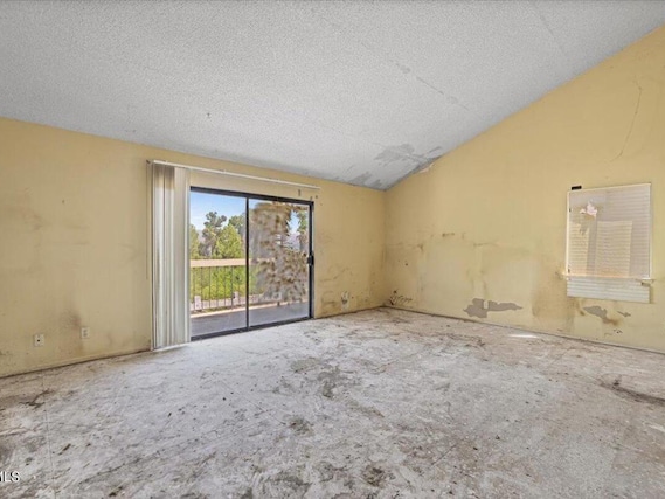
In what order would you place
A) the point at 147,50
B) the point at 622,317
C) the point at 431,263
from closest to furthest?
1. the point at 147,50
2. the point at 622,317
3. the point at 431,263

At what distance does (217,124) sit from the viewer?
3565mm

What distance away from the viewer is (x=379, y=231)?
6.38m

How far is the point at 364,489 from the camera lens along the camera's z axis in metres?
1.55

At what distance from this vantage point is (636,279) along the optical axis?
3.62 metres

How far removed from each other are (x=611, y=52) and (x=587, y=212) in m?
1.86

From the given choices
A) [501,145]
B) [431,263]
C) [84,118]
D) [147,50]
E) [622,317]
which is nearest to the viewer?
[147,50]

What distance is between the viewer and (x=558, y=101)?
4188mm

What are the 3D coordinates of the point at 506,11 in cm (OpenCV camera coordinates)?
(152, -208, 281)

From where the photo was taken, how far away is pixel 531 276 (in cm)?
443

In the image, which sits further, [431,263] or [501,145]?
[431,263]

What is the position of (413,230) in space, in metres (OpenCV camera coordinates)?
(1.48, -0.34, 5.91)

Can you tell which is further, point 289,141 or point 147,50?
point 289,141

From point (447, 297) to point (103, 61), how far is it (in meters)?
5.12

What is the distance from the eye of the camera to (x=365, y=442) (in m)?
1.92

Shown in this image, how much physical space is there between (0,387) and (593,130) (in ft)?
21.5

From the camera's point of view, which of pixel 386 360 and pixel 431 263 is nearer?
pixel 386 360

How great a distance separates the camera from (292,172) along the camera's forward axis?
5.02 m

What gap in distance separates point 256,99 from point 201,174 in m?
1.30

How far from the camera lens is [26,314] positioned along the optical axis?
3.07 meters

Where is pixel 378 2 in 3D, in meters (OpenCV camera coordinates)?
(0.36, -1.90, 2.51)

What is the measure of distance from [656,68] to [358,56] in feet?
11.1

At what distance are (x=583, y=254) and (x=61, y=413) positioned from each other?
5.38m
